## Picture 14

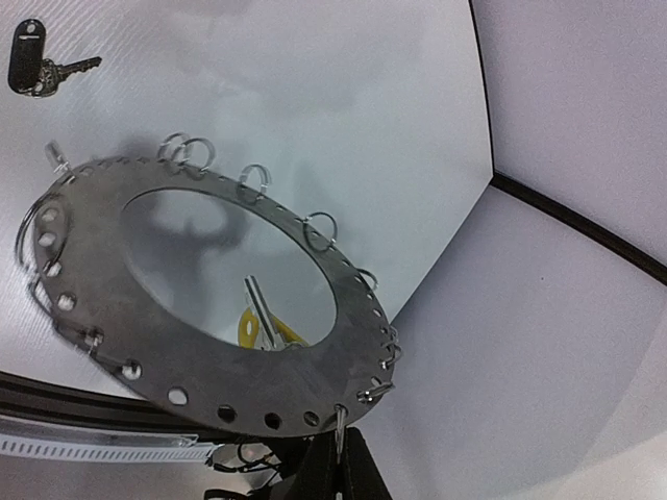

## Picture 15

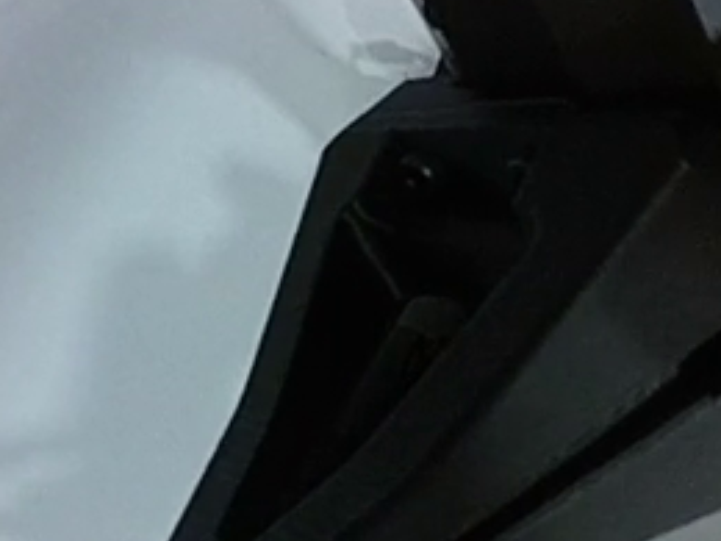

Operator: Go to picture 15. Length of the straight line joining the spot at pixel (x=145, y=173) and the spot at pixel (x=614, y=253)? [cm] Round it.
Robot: Close to 41 cm.
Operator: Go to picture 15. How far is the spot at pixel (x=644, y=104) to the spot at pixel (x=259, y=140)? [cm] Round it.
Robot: Best guess: 44 cm.
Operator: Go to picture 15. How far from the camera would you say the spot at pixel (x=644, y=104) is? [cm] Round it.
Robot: Roughly 10 cm.
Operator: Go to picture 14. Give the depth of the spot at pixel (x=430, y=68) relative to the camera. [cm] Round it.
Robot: 45 cm or so.
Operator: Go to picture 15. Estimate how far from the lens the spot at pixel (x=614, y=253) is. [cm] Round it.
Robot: It's roughly 9 cm from the lens.
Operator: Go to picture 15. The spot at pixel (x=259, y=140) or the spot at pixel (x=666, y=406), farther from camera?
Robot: The spot at pixel (x=259, y=140), by depth.
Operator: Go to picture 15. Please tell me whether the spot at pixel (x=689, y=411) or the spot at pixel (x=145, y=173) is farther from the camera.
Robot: The spot at pixel (x=145, y=173) is further.
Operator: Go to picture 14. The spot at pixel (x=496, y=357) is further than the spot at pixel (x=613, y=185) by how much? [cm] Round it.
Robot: Roughly 15 cm.
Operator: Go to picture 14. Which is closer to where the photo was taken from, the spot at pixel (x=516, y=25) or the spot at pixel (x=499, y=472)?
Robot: Going with the spot at pixel (x=516, y=25).
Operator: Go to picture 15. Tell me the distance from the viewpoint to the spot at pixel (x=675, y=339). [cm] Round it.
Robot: Roughly 10 cm from the viewpoint.
